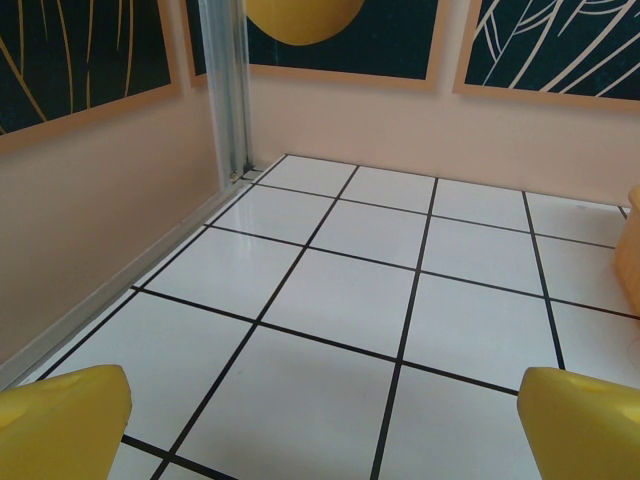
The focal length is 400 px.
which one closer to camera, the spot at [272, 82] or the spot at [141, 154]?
the spot at [141, 154]
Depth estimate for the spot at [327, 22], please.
approximately 43.7cm
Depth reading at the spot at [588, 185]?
approximately 43.4cm
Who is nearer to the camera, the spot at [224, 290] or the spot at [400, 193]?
the spot at [224, 290]
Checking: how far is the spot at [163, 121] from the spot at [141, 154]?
approximately 4.9cm
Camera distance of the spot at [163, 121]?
approximately 41.2cm
